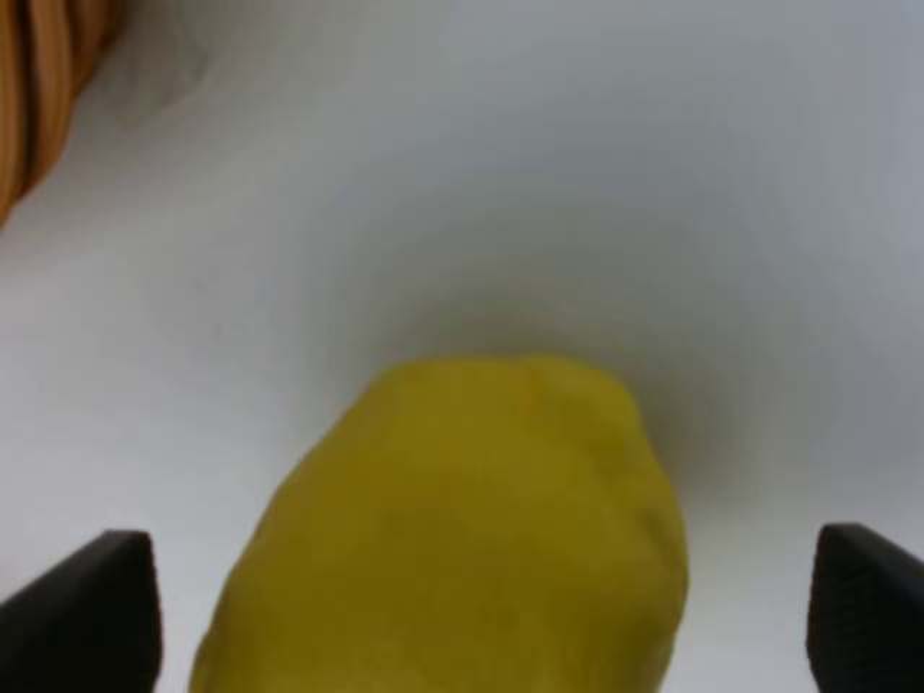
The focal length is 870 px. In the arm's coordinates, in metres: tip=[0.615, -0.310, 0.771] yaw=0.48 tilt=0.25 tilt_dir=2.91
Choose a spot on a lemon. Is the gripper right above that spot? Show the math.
Lemon: at (464, 534)
Where the gripper would land: (495, 576)
Offset right in the picture ~ -0.001 m
Offset up in the picture ~ 0.014 m
Picture right, in the arm's axes = (cos(yaw), sin(yaw)) = (cos(0.48), sin(0.48)) = (0.887, 0.462)
Picture up, in the arm's axes = (-sin(yaw), cos(yaw)) = (-0.462, 0.887)
Move = offset right * picture right + offset up * picture up = -0.001 * (0.887, 0.462) + 0.014 * (-0.462, 0.887) = (-0.007, 0.012) m
New position = tip + move = (0.615, -0.310) + (-0.007, 0.012) = (0.608, -0.298) m
Length of the move = sqrt((-0.007)**2 + 0.012**2) = 0.014 m
Lined up (within 0.02 m)? 0.014 < 0.02, so yes
